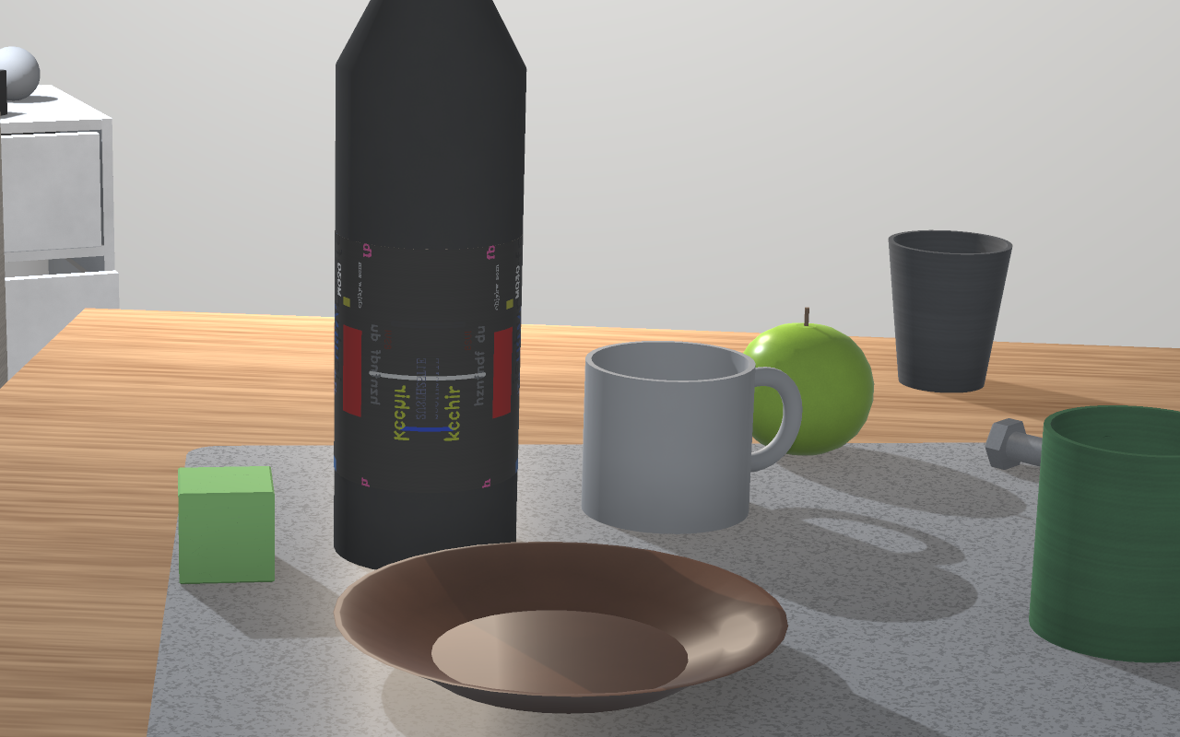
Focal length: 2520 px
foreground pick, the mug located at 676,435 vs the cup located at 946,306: mug
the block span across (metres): 0.04
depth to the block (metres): 1.15
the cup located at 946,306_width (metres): 0.06
